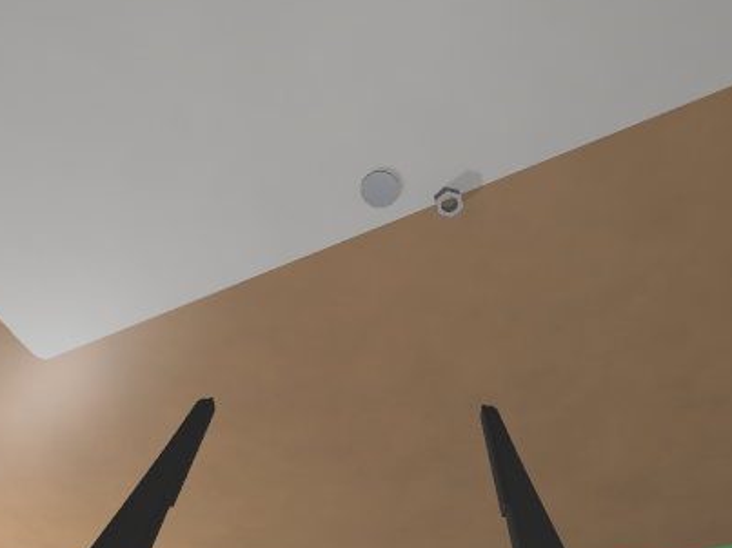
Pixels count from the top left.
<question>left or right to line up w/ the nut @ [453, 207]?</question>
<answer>right</answer>
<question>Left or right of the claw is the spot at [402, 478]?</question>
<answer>right</answer>
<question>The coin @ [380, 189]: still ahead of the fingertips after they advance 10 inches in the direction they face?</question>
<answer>no</answer>
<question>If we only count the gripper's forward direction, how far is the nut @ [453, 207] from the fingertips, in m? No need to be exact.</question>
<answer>0.16</answer>
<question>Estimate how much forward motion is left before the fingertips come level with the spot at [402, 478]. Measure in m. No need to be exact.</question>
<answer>0.16</answer>
